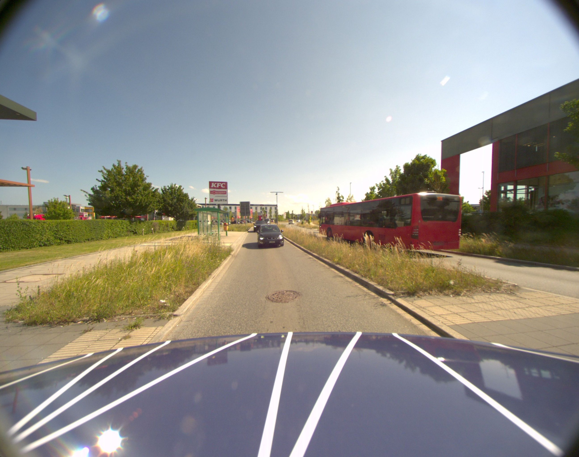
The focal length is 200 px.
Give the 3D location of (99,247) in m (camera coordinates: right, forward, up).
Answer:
(-10.96, 11.63, -0.95)

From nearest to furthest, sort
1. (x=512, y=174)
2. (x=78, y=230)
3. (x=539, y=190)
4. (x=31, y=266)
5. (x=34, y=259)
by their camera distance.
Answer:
1. (x=31, y=266)
2. (x=34, y=259)
3. (x=78, y=230)
4. (x=539, y=190)
5. (x=512, y=174)

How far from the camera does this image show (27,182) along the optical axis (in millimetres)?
16090

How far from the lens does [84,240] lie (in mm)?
12822

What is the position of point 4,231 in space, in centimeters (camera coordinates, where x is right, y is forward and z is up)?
(-1243, 882, -2)

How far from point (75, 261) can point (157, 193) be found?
13.4 m

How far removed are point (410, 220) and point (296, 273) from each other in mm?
5774

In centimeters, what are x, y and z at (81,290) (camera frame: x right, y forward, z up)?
(-419, 408, -120)

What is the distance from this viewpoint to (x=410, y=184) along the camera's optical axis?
2071cm

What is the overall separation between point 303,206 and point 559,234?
46.0m

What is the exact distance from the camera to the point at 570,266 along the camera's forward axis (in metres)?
6.77

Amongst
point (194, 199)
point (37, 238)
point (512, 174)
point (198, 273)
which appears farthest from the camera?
point (194, 199)

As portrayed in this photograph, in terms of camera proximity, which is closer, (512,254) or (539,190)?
(512,254)

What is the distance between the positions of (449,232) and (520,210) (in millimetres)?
11650

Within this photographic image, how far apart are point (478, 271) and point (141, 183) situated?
76.2ft

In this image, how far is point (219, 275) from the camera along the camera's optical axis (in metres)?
6.76

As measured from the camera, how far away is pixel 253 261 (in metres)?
9.27

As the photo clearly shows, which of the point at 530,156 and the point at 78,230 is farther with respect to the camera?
the point at 530,156

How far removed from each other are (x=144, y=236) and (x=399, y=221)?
64.6ft

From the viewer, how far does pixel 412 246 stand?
8.72 meters

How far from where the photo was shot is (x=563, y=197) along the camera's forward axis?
17.2 metres

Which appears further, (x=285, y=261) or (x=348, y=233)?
(x=348, y=233)

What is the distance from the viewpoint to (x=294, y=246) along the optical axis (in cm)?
1372
